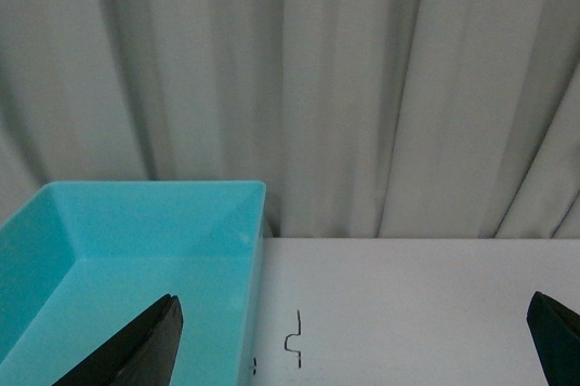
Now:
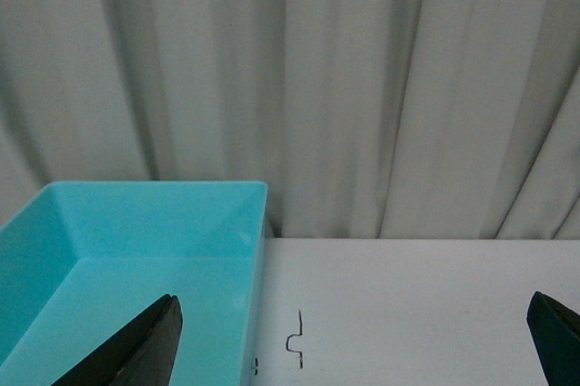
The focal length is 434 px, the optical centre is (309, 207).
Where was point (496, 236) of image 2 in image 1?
[495, 235]
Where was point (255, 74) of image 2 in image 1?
[253, 73]
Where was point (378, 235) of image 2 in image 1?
[376, 234]
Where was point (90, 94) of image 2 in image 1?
[88, 94]
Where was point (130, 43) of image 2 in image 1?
[127, 43]
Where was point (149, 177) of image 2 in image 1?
[148, 177]
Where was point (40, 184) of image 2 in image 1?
[38, 184]
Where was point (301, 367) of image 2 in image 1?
[299, 366]
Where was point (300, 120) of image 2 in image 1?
[298, 119]
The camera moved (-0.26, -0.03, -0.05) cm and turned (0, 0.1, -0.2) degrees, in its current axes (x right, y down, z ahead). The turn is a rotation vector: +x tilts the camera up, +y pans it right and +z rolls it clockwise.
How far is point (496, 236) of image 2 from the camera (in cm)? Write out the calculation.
Match in image 1: (495, 235)
Lens distortion: small
With the camera's turn undone = (495, 235) rotated by (0, -0.1, 0.2) degrees = (494, 236)
Parallax in x = 494 - 496 = -2 px, too small to triangulate
Depth ≈ 57.0 cm
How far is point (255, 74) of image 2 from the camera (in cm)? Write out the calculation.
Match in image 1: (253, 73)
Lens distortion: small
With the camera's turn undone = (253, 73) rotated by (0, -0.1, 0.2) degrees = (253, 73)
Parallax in x = 253 - 255 = -2 px, too small to triangulate
Depth ≈ 43.7 cm
